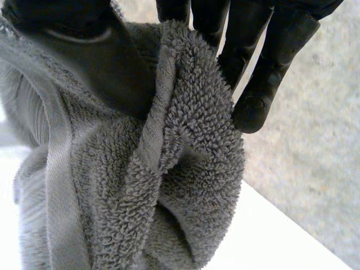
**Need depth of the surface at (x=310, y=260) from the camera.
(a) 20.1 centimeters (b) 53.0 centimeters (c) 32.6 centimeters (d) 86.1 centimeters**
(b)

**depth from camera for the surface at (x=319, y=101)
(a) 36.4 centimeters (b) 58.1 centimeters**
(b)

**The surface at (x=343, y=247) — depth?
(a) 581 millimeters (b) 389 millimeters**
(a)

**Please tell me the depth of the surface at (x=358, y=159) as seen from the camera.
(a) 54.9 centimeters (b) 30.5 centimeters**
(a)

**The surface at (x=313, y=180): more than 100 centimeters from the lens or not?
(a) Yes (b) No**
(b)

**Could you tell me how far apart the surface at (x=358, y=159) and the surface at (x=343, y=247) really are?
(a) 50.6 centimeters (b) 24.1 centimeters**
(b)

